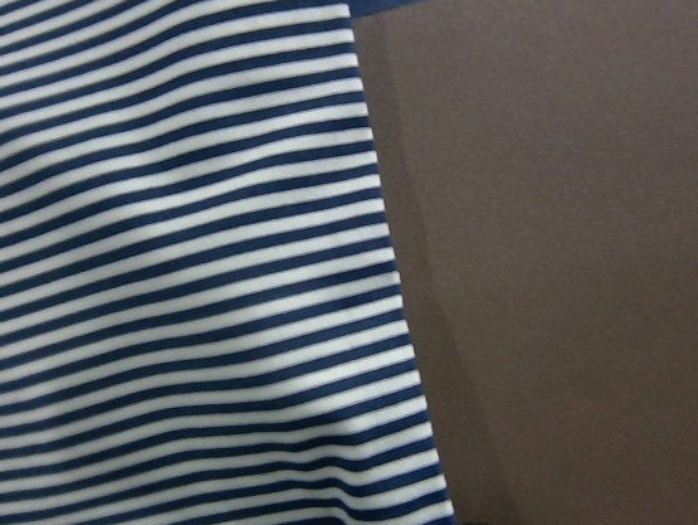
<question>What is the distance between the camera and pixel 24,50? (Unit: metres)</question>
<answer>About 0.156 m</answer>
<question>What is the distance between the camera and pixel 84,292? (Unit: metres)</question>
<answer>About 0.150 m</answer>
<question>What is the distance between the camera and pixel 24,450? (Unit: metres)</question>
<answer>About 0.154 m</answer>
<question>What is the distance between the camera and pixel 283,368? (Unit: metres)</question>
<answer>About 0.135 m</answer>
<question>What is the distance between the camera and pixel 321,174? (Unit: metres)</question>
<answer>About 0.142 m</answer>
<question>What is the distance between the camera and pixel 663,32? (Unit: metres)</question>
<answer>About 0.139 m</answer>
